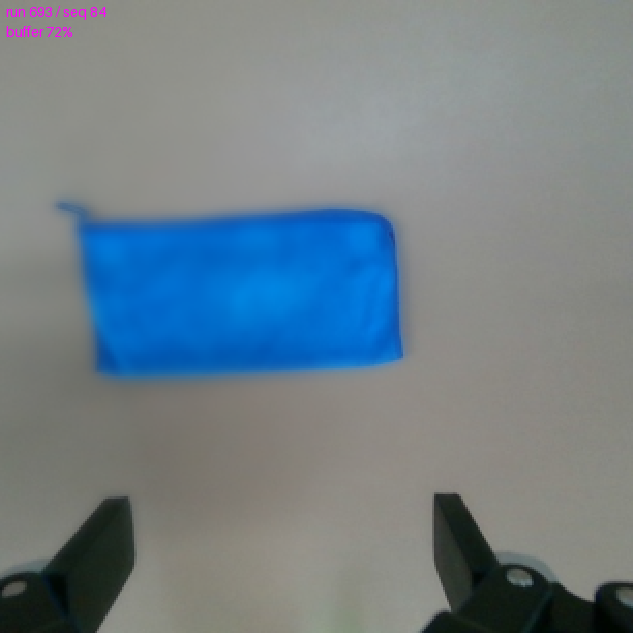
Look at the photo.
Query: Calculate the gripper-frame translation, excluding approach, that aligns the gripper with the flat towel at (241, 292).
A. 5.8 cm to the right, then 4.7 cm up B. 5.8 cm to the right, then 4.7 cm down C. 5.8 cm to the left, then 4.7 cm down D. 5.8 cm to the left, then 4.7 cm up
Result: D
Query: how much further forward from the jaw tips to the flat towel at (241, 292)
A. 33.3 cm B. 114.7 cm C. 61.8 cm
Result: A
